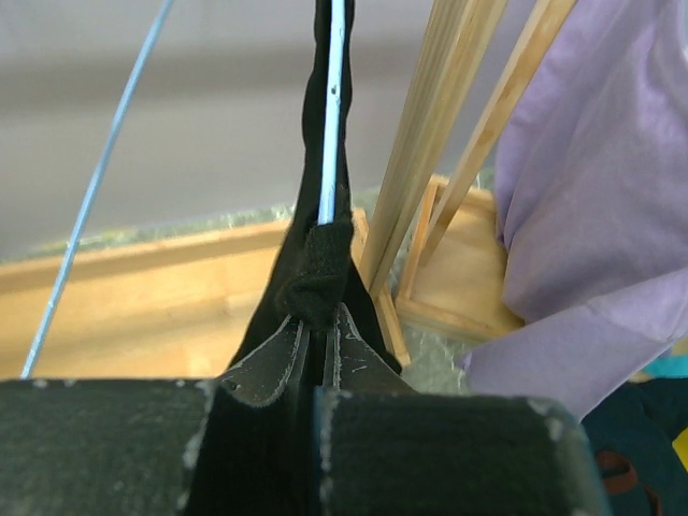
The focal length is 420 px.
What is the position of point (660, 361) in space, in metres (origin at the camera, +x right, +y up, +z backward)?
(0.452, -0.143, -0.591)

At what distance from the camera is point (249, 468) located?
1.99 inches

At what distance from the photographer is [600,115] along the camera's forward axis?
373mm

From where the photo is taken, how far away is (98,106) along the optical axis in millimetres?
451

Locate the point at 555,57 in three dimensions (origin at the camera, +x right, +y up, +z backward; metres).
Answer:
(0.246, 0.235, -0.482)

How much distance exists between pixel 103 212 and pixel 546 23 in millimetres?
575

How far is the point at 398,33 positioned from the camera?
475 mm

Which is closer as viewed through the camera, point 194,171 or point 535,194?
point 535,194

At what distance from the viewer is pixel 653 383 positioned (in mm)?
524

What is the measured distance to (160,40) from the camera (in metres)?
0.408

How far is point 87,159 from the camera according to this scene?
507 mm

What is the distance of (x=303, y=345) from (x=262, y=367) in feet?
0.052

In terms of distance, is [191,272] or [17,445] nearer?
[17,445]

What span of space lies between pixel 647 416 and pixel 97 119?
0.716 m

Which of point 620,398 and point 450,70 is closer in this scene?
point 450,70

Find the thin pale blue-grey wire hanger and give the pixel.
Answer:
[333, 118]

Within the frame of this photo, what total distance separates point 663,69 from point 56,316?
696 mm

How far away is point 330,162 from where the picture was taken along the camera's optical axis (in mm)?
128
